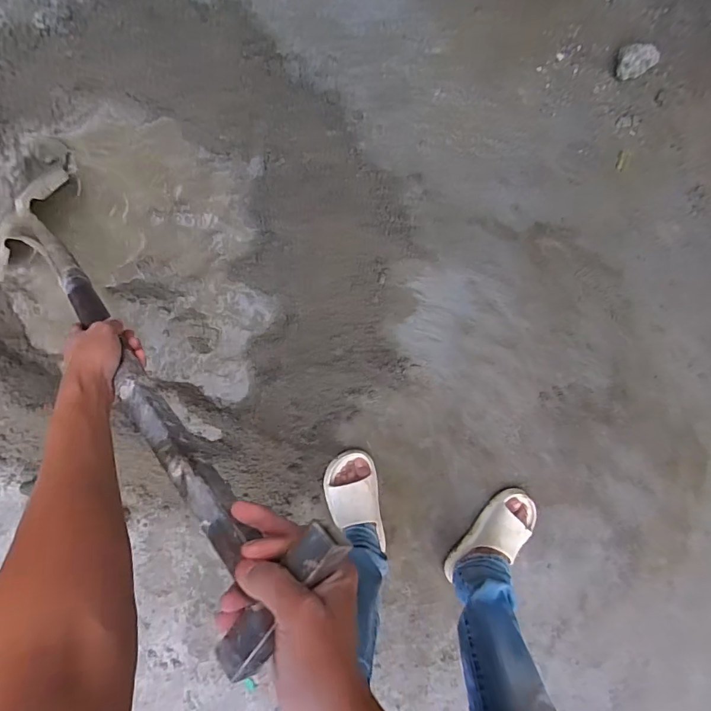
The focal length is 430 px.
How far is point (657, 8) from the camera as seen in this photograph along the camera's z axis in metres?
0.877

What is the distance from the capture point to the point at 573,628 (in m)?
1.044

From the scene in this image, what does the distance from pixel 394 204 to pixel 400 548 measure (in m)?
0.777

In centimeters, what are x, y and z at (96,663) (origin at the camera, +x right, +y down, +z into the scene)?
(-14.6, 17.4, 24.4)

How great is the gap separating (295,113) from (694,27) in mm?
854

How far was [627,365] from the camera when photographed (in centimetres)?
97.8

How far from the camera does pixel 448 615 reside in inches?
40.84

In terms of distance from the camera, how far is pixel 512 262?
0.923 metres

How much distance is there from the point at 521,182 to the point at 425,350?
0.411 m

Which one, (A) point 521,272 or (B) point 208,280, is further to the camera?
(A) point 521,272

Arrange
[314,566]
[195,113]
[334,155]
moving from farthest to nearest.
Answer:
[334,155]
[195,113]
[314,566]

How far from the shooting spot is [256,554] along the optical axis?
0.293m

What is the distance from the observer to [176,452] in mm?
373

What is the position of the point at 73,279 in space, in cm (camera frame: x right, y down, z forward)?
(-39.0, -10.4, 59.9)

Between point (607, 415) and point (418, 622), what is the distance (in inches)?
26.21

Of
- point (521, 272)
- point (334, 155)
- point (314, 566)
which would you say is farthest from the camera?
point (521, 272)

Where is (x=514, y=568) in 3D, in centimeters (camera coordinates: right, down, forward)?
(37.6, 50.4, 102.4)

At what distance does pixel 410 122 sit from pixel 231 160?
0.372m

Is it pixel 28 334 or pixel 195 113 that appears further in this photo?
pixel 28 334

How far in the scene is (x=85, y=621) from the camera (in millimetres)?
261

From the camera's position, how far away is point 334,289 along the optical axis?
86.7 cm

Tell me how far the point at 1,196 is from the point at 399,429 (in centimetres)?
90.9
